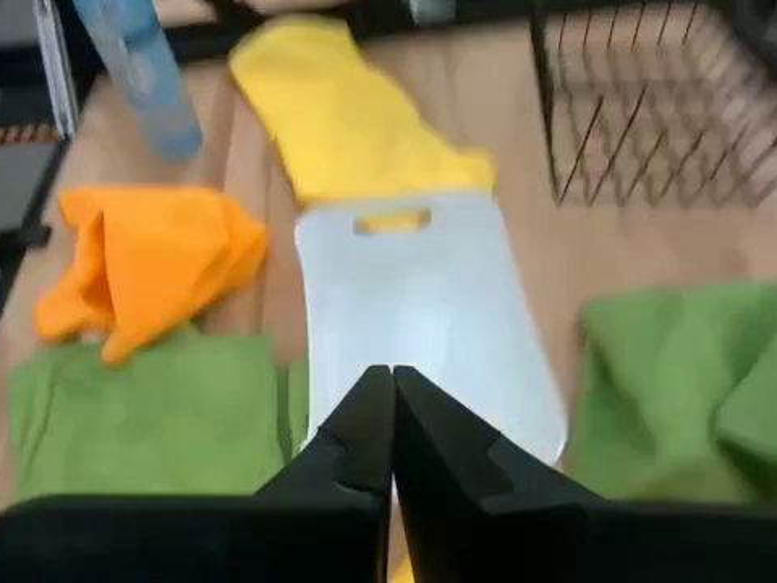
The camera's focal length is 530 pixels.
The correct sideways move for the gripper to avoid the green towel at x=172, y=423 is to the right.
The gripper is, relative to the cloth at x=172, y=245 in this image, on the right.
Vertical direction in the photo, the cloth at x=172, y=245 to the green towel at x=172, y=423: down.
